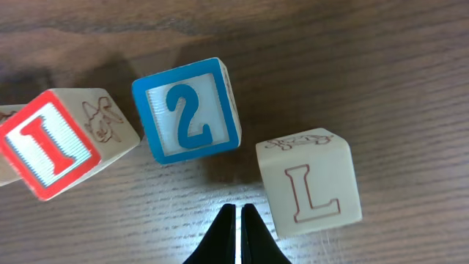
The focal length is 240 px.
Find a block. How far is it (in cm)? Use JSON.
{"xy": [185, 99], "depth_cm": 7.5}
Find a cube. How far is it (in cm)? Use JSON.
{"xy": [69, 134], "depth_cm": 7.9}
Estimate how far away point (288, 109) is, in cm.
10.5
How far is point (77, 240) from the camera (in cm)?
12.1
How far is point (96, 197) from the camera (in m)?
0.116
